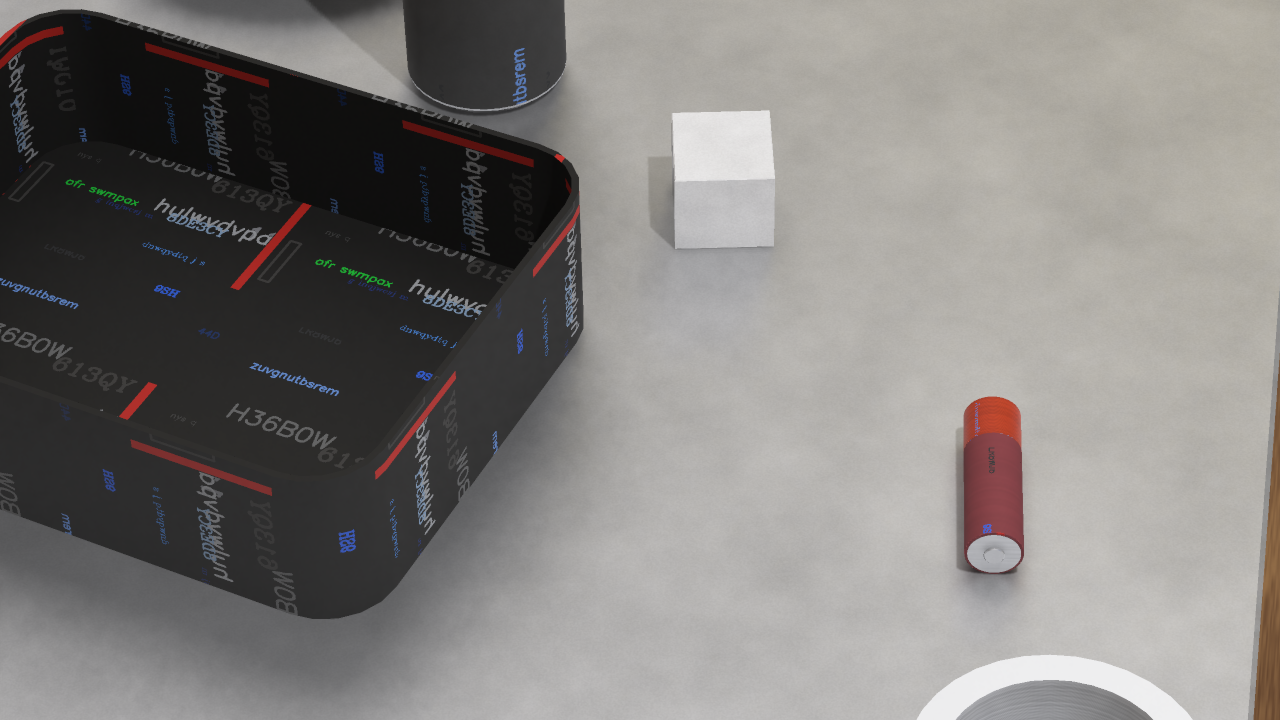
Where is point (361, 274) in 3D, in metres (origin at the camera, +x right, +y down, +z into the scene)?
(-0.108, -0.033, 1.326)

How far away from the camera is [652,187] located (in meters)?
1.367

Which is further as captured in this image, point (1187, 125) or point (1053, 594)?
point (1187, 125)

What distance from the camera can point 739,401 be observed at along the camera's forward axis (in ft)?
4.182

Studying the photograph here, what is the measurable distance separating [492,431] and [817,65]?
264 mm

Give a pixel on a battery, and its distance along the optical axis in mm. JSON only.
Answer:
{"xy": [993, 485], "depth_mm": 1210}

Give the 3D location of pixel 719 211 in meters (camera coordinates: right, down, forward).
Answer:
(0.031, -0.058, 1.326)

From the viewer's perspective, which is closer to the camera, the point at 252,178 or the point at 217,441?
the point at 217,441

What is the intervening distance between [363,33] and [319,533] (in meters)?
0.340

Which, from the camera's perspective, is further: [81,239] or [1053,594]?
[81,239]

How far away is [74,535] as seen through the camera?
1228 millimetres

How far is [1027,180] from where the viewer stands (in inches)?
53.81

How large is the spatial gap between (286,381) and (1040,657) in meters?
0.325

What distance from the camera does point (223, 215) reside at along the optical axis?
1353 millimetres

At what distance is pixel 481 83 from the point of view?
1.388 m

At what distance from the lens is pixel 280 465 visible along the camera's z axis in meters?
1.249

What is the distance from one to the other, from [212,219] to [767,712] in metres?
0.335

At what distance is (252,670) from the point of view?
1.179 metres
